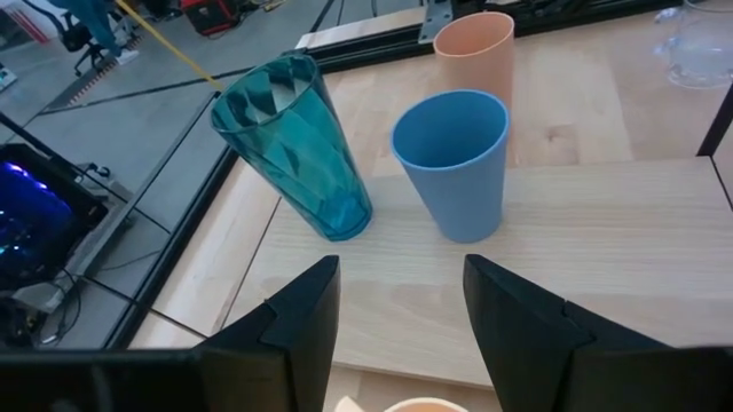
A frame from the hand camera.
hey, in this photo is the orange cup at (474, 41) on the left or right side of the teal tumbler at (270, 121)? Right
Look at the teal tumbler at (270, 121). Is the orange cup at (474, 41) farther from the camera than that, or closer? Farther
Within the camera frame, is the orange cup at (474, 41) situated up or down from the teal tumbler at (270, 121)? Up
